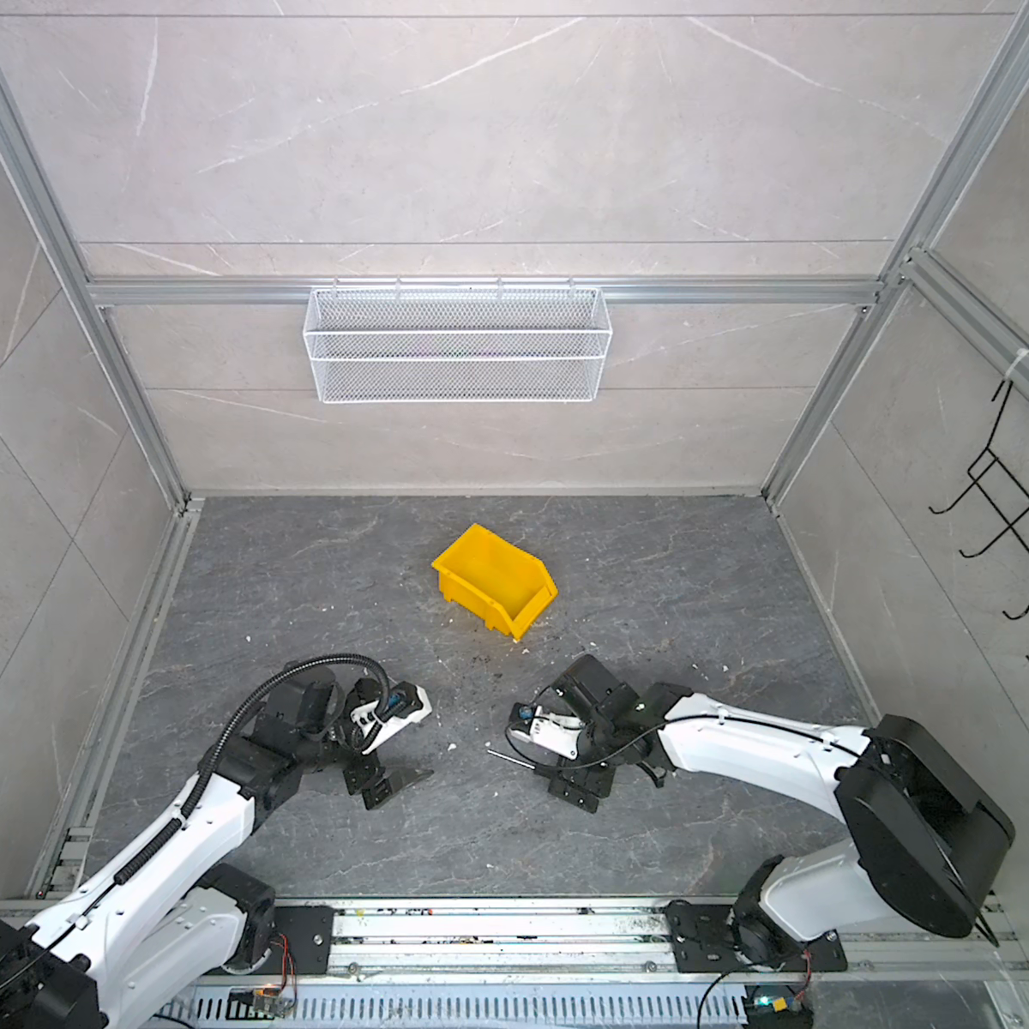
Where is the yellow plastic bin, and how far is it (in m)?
(484, 573), 1.093 m
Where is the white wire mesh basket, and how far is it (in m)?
(346, 329), 0.942 m
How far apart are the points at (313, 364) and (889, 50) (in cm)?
80.5
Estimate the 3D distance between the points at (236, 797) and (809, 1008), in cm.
69.5
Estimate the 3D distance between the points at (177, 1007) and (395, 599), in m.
0.608
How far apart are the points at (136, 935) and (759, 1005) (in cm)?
69.1
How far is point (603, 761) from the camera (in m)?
0.746
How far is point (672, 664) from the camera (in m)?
1.001
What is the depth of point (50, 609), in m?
0.873
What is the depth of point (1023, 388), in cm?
71.2
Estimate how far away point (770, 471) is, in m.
1.242
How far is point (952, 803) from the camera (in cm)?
46.7
